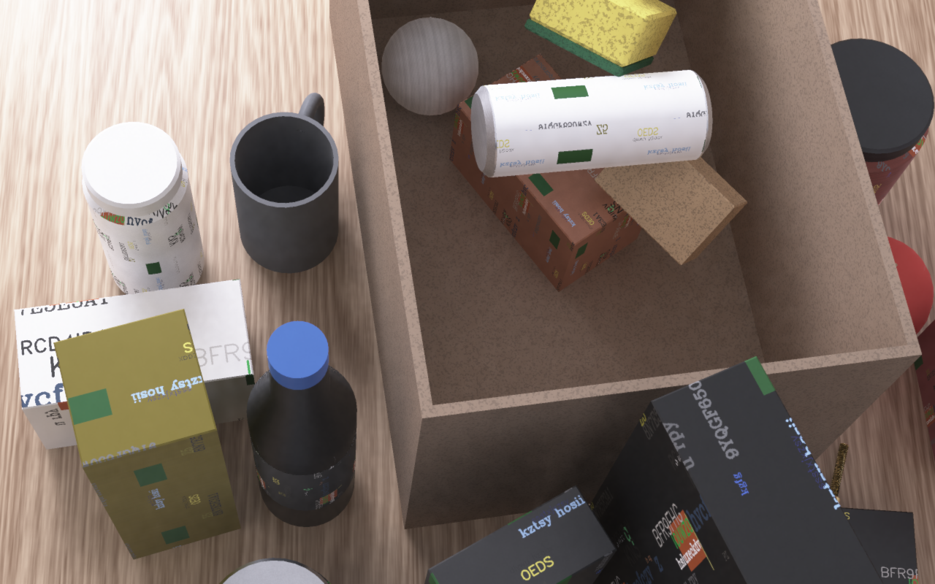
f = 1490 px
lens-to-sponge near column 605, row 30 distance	86.0 centimetres.
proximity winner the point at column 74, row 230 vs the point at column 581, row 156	The point at column 581, row 156.
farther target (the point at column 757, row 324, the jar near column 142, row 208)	The point at column 757, row 324.
